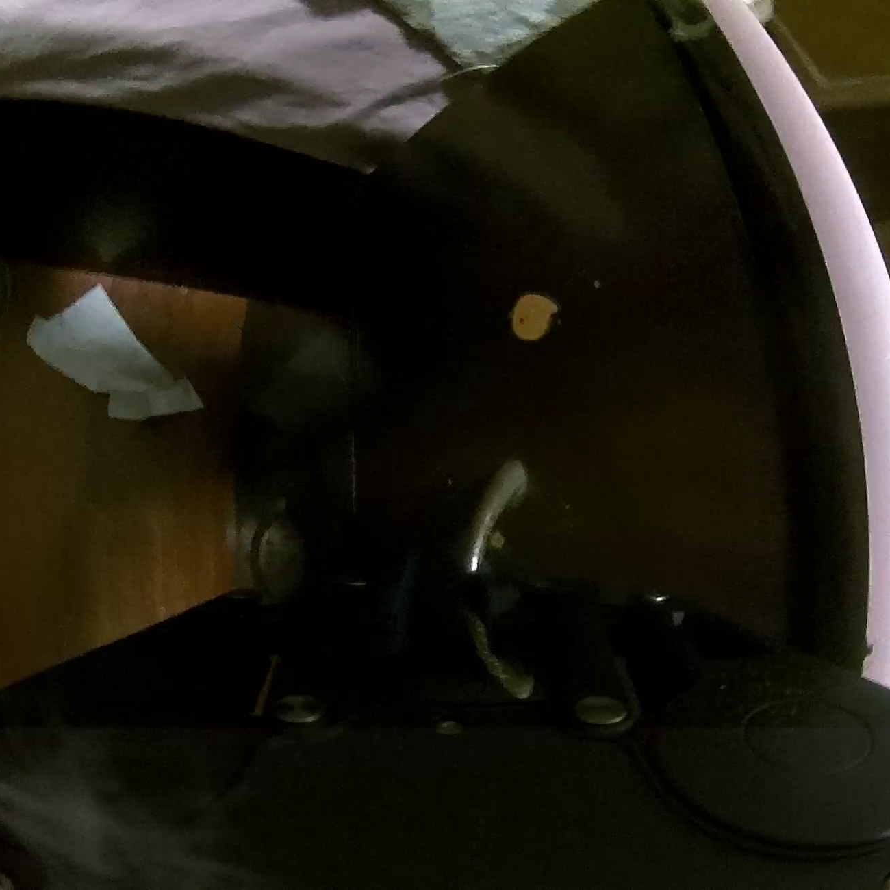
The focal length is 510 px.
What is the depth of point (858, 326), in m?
0.08
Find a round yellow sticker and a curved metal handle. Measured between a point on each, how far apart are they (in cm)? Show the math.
Round yellow sticker: at (535, 316), depth ≈ 17.0 cm
Curved metal handle: at (498, 498), depth ≈ 17.0 cm
Offset in the image plane ≈ 6.4 cm
Depth offset = 17.0 - 17.0 = 0.0 cm
Distance = √(offset in the image plane² + depth offset²) = √(6.4² + 0.0²) = 6.4 cm
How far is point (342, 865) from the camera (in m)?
0.03
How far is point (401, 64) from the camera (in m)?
0.24
